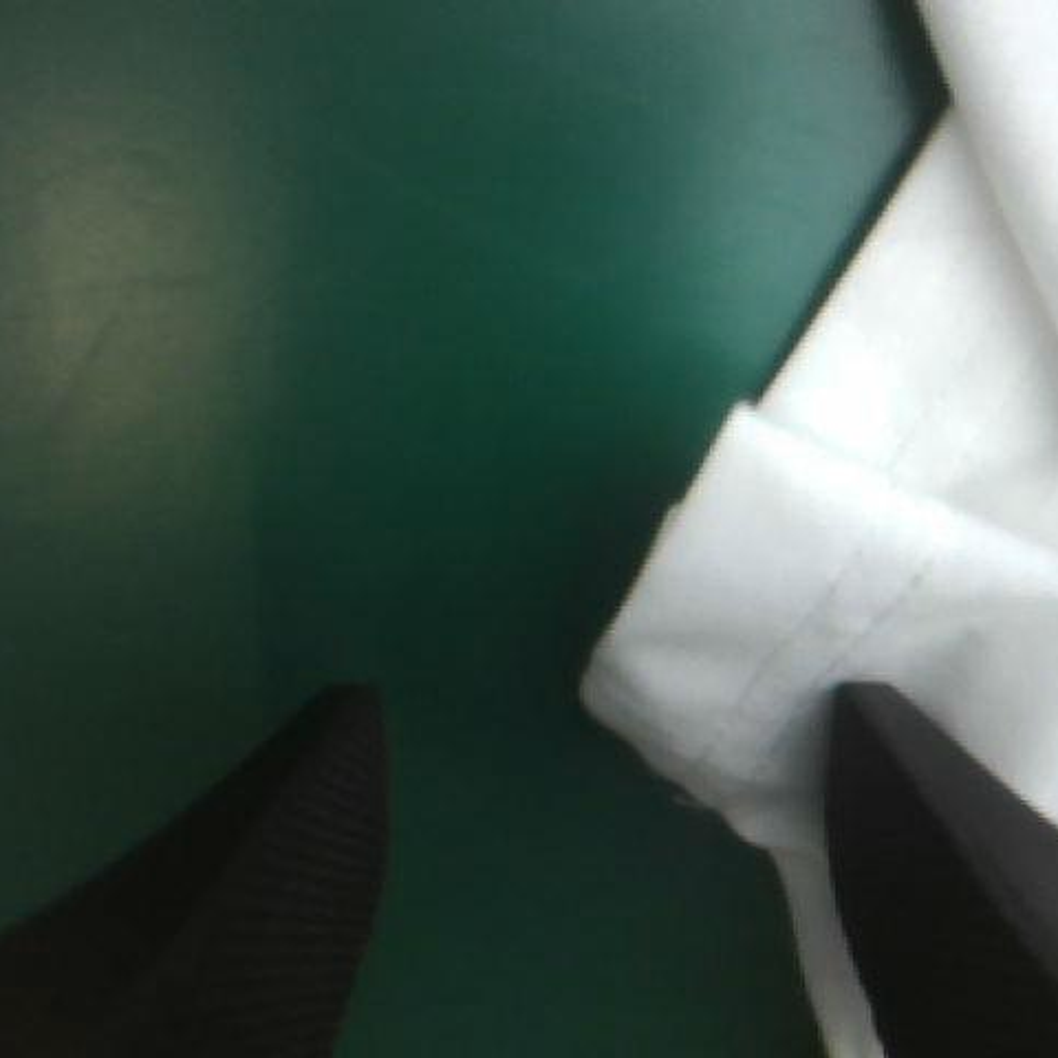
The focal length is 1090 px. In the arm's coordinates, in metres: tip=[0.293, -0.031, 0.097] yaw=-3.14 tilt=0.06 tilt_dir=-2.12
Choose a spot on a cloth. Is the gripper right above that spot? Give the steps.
Cloth: at (1019, 490)
Spot straight below the gripper: (617, 724)
Offset right in the picture ≈ 0.048 m
Offset up in the picture ≈ 0.024 m
Picture right, in the arm's axes = (cos(yaw), sin(yaw)) = (cos(-3.14), sin(-3.14)) = (-1.000, -0.002)
Picture up, in the arm's axes = (-sin(yaw), cos(yaw)) = (0.002, -1.000)
Move = offset right × picture right + offset up × picture up = 0.048 × (-1.000, -0.002) + 0.024 × (0.002, -1.000) = (-0.048, -0.024) m
Goal = tip + move = (0.293, -0.031) + (-0.048, -0.024) = (0.245, -0.055) m
Length of the move = √((-0.048)² + (-0.024)²) = 0.054 m
Lined up (within 0.02 m)? 0.054 ≥ 0.02, so no
